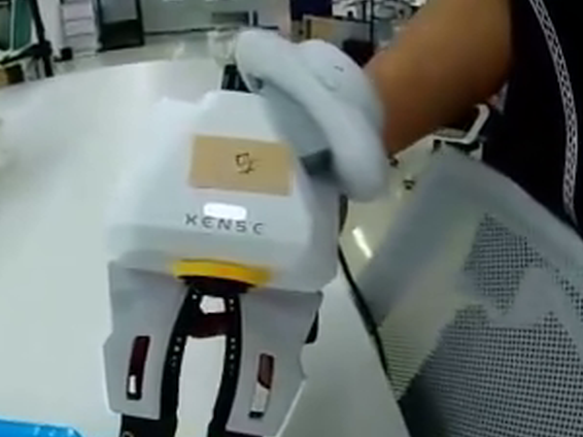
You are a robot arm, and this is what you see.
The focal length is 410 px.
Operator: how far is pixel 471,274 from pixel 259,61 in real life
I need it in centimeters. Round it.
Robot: Around 27 cm, point to point.
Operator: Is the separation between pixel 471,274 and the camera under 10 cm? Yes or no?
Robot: no
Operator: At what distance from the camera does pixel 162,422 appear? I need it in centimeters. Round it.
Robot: Looks like 14 cm.
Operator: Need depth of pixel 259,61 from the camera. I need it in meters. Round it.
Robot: Depth: 0.12 m.
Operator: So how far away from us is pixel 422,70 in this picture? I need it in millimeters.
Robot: I'd say 239 mm.
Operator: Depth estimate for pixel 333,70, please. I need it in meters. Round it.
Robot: Close to 0.11 m.
